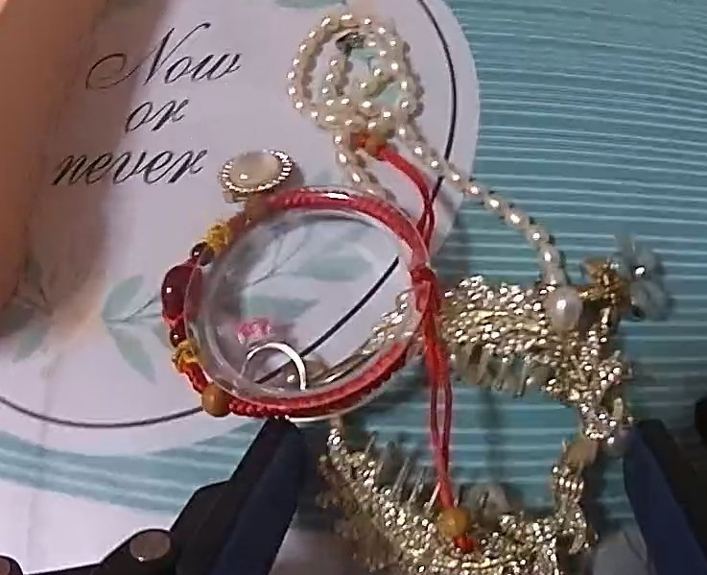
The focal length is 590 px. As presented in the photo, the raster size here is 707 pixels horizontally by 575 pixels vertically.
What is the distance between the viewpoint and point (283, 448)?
0.112 metres

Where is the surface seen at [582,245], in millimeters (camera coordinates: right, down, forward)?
(59, -11, 144)

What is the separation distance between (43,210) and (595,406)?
0.163 metres

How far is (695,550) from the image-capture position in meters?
0.069

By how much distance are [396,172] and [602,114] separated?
0.066 meters

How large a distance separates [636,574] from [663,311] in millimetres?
67

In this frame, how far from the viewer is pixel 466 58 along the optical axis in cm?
17.2

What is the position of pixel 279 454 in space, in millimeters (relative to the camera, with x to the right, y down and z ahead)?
(-15, 32, 110)

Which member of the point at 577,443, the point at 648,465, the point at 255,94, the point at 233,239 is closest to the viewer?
the point at 648,465

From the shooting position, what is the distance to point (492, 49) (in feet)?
0.566

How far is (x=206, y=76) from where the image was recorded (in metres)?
0.177

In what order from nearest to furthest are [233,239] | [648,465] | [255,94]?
[648,465], [233,239], [255,94]

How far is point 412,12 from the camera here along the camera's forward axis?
18.2 cm

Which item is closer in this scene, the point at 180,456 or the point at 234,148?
the point at 180,456

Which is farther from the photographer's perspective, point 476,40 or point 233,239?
point 476,40

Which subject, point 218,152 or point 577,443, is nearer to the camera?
point 577,443

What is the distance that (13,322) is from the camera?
0.494 feet

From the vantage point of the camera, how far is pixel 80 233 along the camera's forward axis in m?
0.159

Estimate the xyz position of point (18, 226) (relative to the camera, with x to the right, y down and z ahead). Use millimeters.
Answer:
(-101, -17, 154)

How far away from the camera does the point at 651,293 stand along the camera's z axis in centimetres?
13.7

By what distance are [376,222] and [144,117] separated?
0.278ft

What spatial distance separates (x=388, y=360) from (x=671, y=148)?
10.6 centimetres

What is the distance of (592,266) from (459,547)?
0.076 m
